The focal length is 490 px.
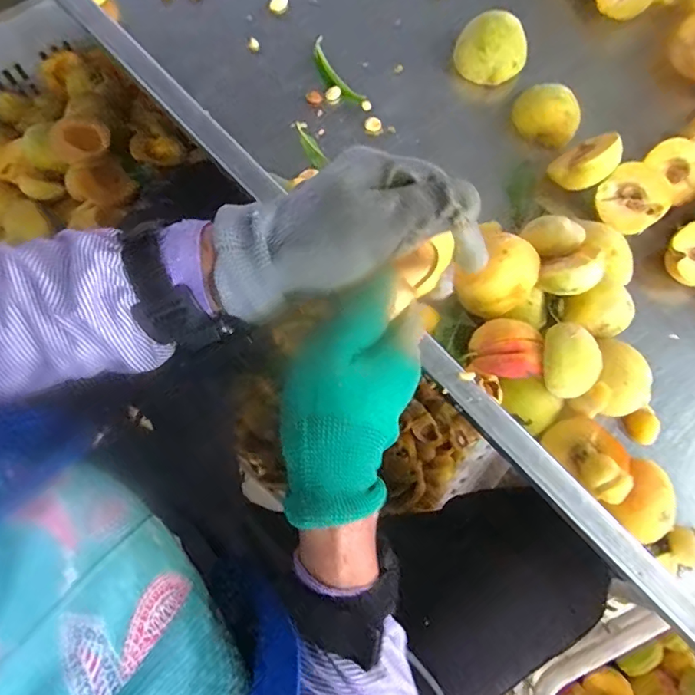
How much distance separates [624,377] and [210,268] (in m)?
0.319

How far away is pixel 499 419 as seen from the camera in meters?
0.347

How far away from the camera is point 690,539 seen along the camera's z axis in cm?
37.7

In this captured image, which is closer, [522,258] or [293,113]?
[522,258]

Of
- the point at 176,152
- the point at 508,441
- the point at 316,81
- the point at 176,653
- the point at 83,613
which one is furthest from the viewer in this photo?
the point at 176,152

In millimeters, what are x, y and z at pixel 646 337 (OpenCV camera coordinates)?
(263, -8, 431)

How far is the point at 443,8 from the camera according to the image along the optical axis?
50.8 cm

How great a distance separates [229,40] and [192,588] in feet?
1.607

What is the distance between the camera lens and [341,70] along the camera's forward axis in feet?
1.599

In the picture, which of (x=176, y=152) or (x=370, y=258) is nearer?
(x=370, y=258)

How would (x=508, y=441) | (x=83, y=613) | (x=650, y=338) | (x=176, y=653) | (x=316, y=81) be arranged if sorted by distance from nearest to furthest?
1. (x=83, y=613)
2. (x=176, y=653)
3. (x=508, y=441)
4. (x=650, y=338)
5. (x=316, y=81)

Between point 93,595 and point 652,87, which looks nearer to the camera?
point 93,595

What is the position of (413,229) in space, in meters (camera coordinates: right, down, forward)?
(0.031, -0.056, 0.232)

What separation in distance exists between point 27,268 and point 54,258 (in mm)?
14

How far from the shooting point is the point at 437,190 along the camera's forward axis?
24.2 cm

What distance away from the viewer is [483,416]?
0.350 meters

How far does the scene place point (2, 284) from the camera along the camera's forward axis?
9.92 inches

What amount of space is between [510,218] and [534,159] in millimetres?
71

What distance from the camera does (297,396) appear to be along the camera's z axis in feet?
0.801

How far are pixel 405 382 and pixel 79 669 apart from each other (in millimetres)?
180

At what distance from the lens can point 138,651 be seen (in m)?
0.211

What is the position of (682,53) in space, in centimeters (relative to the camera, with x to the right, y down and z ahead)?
(33.6, -29.5, 49.2)

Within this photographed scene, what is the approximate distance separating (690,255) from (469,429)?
0.325 metres
